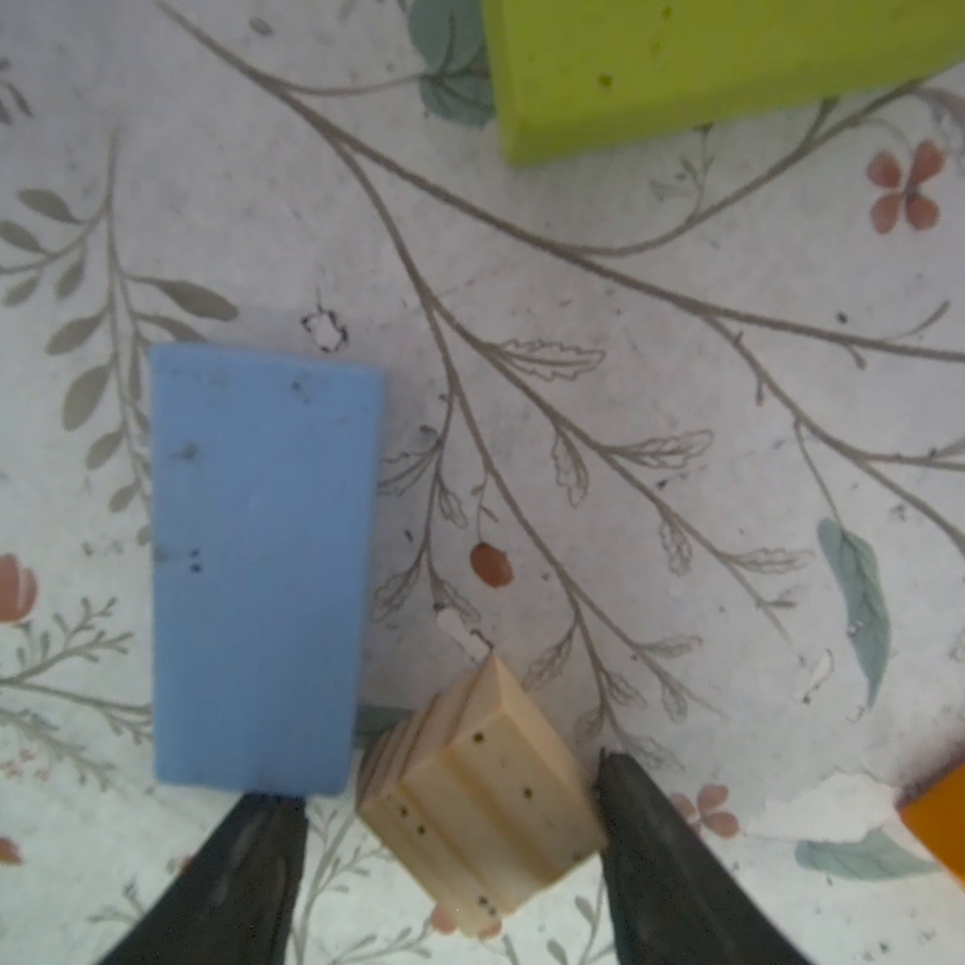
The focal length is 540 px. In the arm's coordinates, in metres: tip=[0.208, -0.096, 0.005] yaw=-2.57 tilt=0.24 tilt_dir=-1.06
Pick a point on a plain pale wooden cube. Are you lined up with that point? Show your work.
Plain pale wooden cube: at (472, 782)
Where the gripper would land: (453, 789)
Error right in the image ≈ 0.003 m
Error up in the image ≈ 0.011 m
Image right, in the arm's axes = (cos(yaw), sin(yaw)) = (cos(-2.57), sin(-2.57)) = (-0.841, -0.541)
Image up, in the arm's axes = (-sin(yaw), cos(yaw)) = (0.541, -0.841)
Move = error right × image right + error up × image up = 0.003 × (-0.841, -0.541) + 0.011 × (0.541, -0.841) = (0.003, -0.011) m
Target = tip + move = (0.208, -0.096) + (0.003, -0.011) = (0.211, -0.107) m
Distance to move = √(0.003² + (-0.011)²) = 0.011 m
Lined up (within 0.02 m)? 0.011 < 0.02, so yes
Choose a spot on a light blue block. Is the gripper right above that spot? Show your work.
Light blue block: at (225, 678)
Where the gripper would land: (453, 789)
Error right in the image ≈ -0.032 m
Error up in the image ≈ 0.028 m
Image right, in the arm's axes = (cos(yaw), sin(yaw)) = (cos(-2.57), sin(-2.57)) = (-0.841, -0.541)
Image up, in the arm's axes = (-sin(yaw), cos(yaw)) = (0.541, -0.841)
Move = error right × image right + error up × image up = -0.032 × (-0.841, -0.541) + 0.028 × (0.541, -0.841) = (0.042, -0.006) m
Target = tip + move = (0.208, -0.096) + (0.042, -0.006) = (0.250, -0.102) m
Distance to move = √(0.042² + (-0.006)²) = 0.042 m
Lined up (within 0.02 m)? 0.042 ≥ 0.02, so no
